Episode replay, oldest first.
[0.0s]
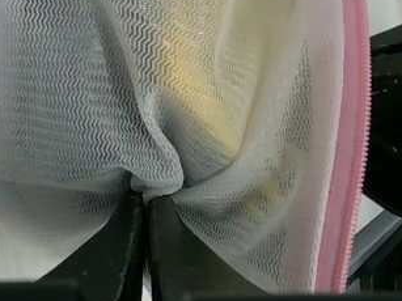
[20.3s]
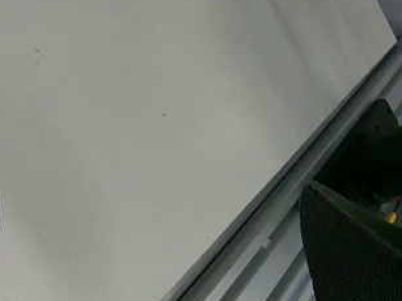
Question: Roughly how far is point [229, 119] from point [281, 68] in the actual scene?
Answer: 9.9 centimeters

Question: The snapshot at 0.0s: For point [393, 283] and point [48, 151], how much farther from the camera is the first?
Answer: 36.1 centimeters

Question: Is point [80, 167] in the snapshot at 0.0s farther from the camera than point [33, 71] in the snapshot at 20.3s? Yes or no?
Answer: No

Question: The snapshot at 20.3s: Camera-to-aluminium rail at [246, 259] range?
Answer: 37.7 centimeters

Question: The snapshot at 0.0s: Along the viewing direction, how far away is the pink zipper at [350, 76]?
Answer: 13.4 centimeters

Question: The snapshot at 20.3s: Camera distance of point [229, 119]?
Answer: 40.2 centimeters

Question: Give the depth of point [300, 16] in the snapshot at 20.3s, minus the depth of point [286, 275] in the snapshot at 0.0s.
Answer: 38.9 centimeters

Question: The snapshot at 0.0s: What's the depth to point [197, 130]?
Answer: 13.1 centimeters

